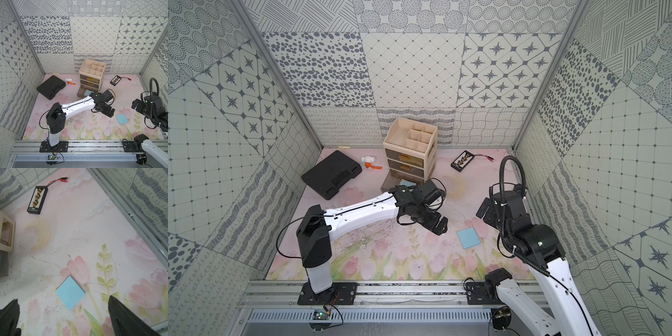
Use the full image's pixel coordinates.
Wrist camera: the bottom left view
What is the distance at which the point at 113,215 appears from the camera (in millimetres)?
395

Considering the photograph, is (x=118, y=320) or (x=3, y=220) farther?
(x=3, y=220)

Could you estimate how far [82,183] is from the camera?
44.4 centimetres

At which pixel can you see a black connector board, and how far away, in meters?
(37, 199), 0.426 meters

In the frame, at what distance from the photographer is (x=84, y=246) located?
14.65 inches

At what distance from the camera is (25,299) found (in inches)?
13.20

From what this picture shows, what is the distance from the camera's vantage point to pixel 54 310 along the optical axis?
323 millimetres

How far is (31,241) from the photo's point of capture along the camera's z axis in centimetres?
39.3

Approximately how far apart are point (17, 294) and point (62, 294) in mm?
200

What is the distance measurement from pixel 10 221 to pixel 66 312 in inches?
17.44

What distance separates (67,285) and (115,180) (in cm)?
48.2

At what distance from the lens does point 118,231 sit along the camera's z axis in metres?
0.378

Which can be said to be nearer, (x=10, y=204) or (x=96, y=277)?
(x=96, y=277)

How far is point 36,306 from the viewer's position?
32.8 cm

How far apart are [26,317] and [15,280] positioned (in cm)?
14.6

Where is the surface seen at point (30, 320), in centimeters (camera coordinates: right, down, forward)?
(-19.8, 23.8, 31.8)

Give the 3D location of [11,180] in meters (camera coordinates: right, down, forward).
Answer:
(-0.374, -0.348, 0.411)
